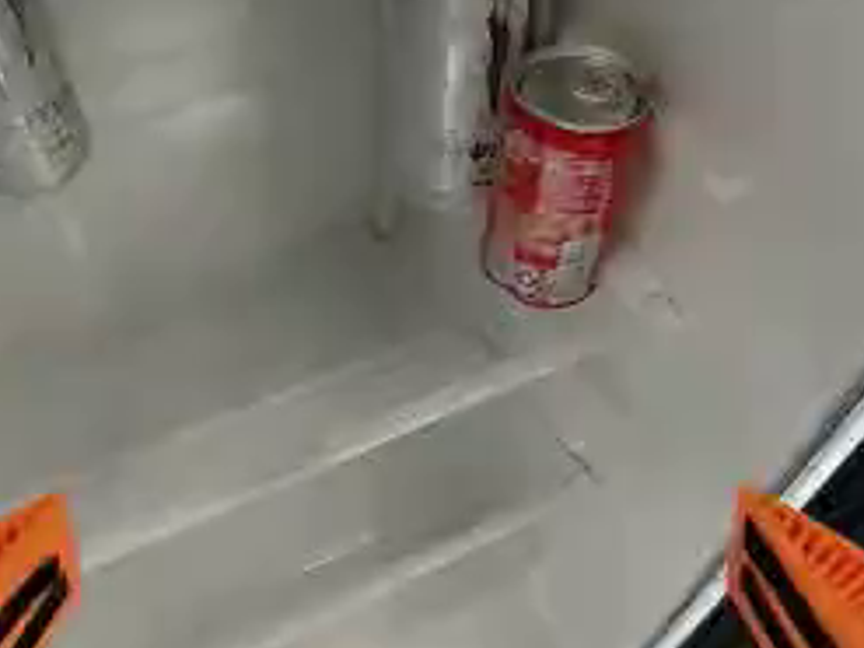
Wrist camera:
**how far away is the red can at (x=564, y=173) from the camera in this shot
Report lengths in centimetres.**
Around 31.5 cm

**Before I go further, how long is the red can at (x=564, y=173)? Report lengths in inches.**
Around 4.4 in

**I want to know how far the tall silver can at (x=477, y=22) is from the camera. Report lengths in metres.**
Around 0.330 m

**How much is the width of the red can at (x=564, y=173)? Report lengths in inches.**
Around 2.0 in

